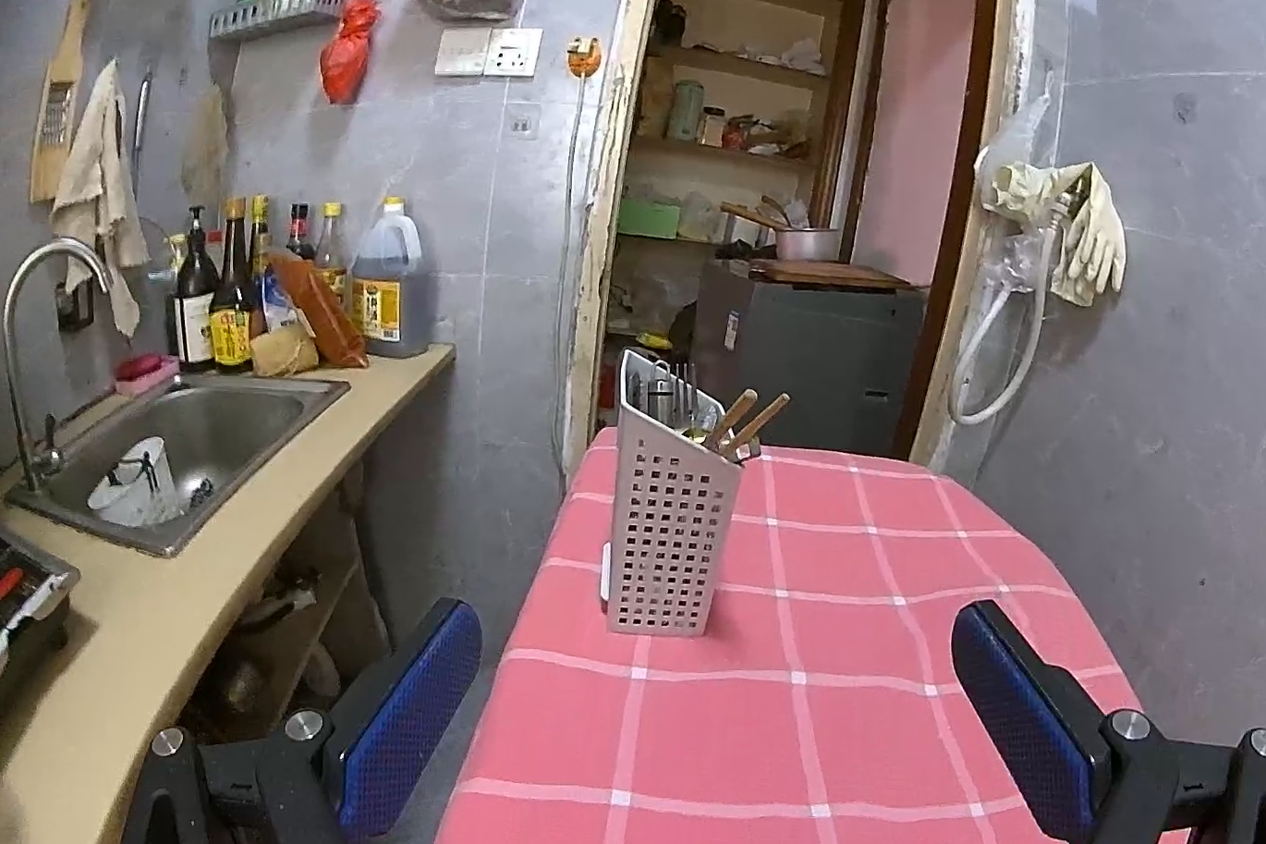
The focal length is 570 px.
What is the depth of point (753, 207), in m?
2.17
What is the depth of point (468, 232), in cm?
82.6
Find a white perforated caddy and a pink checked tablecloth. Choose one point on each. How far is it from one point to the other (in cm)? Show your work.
White perforated caddy: pixel (672, 533), depth ~ 34.9 cm
Pink checked tablecloth: pixel (820, 723), depth ~ 31.6 cm
Offset in the image plane ~ 14.7 cm
Depth offset = 34.9 - 31.6 = 3.3 cm
Distance = sqrt(offset in the image plane**2 + depth offset**2) = sqrt(14.7**2 + 3.3**2) = 15.1 cm
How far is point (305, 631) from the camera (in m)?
0.68
